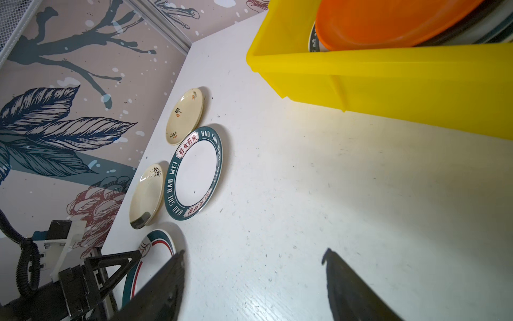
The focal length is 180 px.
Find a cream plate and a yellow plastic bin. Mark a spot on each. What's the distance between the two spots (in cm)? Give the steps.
Cream plate: pixel (187, 109), depth ≈ 49.0 cm
Yellow plastic bin: pixel (446, 86), depth ≈ 12.0 cm
Difference across the image ≈ 32.0 cm
Depth difference = 49.0 - 12.0 = 37.0 cm
Distance = √(difference across the image² + depth difference²) = √(32.0² + 37.0²) = 48.9 cm
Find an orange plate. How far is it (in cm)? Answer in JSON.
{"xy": [353, 23], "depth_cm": 19.7}
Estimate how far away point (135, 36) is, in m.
0.57
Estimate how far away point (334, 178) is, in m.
0.21
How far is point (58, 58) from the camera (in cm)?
47.1
